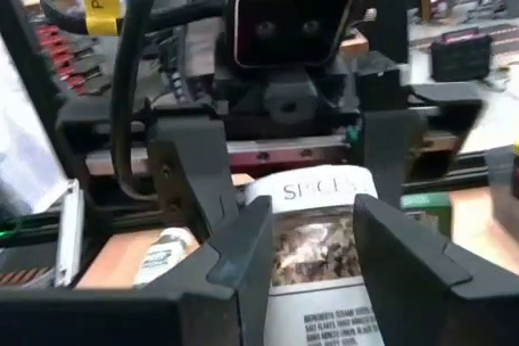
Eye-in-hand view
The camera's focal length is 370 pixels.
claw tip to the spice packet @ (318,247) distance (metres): 0.012
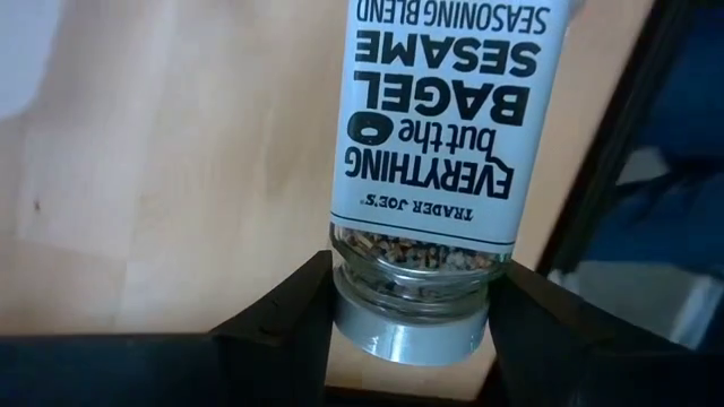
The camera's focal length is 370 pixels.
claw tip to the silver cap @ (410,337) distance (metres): 0.026
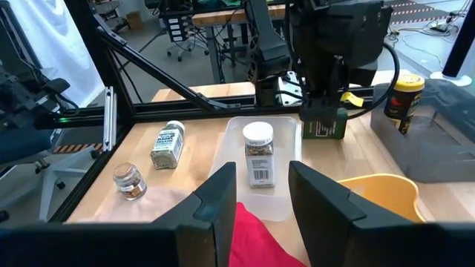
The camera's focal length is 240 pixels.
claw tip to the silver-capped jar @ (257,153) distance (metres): 0.247
